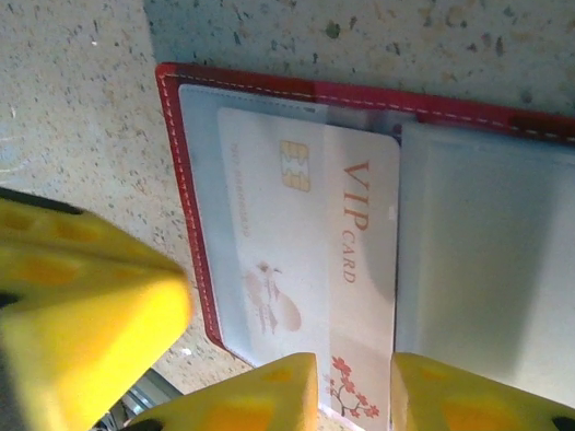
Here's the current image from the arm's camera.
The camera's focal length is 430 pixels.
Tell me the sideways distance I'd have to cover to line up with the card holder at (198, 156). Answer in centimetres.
4.5 centimeters left.
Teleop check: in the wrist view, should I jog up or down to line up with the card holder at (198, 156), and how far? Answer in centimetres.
3.2 centimeters up.
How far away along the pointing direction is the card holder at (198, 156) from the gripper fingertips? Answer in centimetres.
About 5.2 centimeters.
